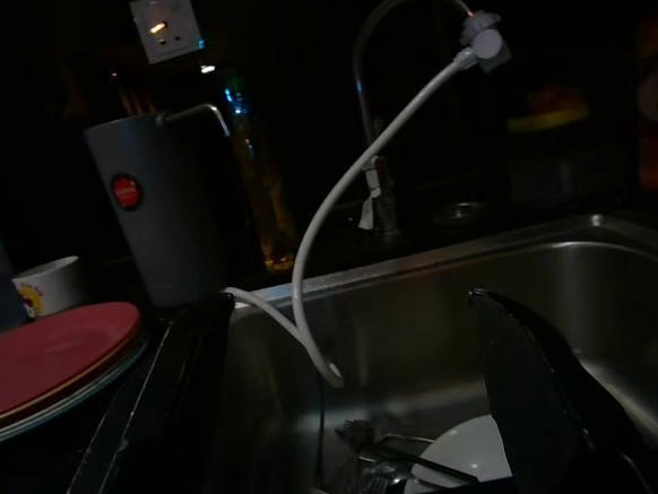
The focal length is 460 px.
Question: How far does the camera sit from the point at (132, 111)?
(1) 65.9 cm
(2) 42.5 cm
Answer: 1

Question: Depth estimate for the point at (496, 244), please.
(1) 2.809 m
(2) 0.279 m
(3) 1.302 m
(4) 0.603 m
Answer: 4

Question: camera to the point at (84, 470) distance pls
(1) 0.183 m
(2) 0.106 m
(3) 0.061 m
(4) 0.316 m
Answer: 3

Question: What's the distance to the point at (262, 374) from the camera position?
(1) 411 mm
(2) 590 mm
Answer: 2

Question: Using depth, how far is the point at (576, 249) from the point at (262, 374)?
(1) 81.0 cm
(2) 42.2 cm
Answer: 2

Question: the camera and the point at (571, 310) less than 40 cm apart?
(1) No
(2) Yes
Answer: 1

